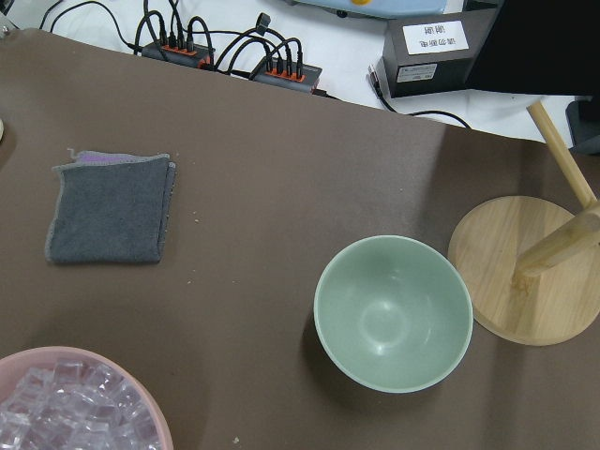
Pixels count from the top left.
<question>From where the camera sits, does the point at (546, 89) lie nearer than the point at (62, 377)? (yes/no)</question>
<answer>no</answer>
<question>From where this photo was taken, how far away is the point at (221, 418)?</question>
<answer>approx. 399 mm</answer>
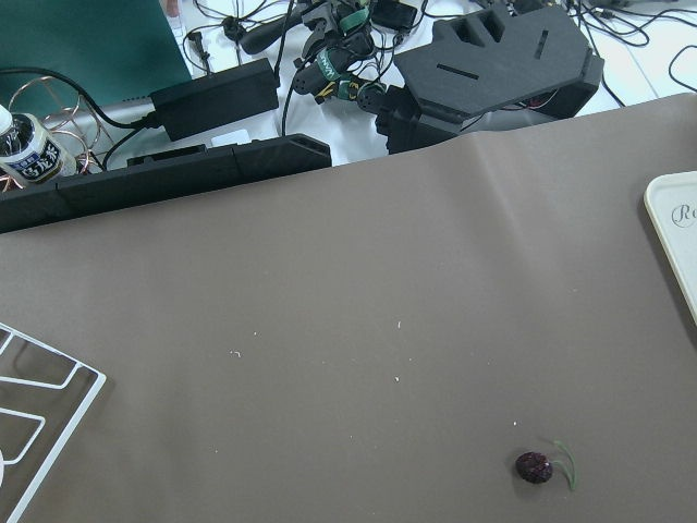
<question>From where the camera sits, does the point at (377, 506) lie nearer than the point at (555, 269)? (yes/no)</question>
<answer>yes</answer>
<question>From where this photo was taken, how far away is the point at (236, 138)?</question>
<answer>approx. 696 mm</answer>
